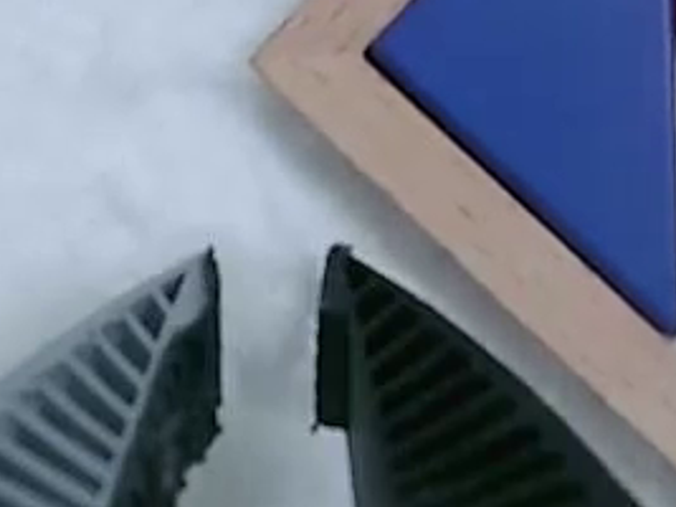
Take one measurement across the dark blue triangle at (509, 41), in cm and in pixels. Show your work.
Physical span: about 3.3 cm
Edge pixels: (373, 42), (674, 40)
Span in pixels = sqrt((674 - 373)^2 + (42 - 40)^2) = 301 px
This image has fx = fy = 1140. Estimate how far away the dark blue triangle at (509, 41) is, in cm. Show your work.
Depth = focal length * physical span / span in pixels = 1140 * 3.3 / 301 = 12.5 cm
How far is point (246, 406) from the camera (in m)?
0.139
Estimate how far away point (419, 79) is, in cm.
13.1
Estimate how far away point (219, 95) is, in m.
0.142
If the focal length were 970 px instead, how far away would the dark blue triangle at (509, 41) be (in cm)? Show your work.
Depth = focal length * physical span / span in pixels = 970 * 3.3 / 301 = 10.6 cm
